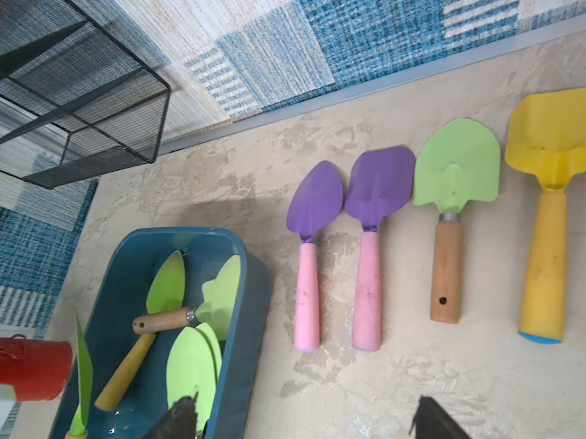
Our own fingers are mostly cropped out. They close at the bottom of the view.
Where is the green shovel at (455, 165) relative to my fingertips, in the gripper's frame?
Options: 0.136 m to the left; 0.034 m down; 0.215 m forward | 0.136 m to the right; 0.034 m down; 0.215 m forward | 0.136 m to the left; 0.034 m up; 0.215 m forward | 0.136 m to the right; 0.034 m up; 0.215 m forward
0.136 m to the right; 0.034 m up; 0.215 m forward
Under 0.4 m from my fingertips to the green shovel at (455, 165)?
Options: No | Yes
Yes
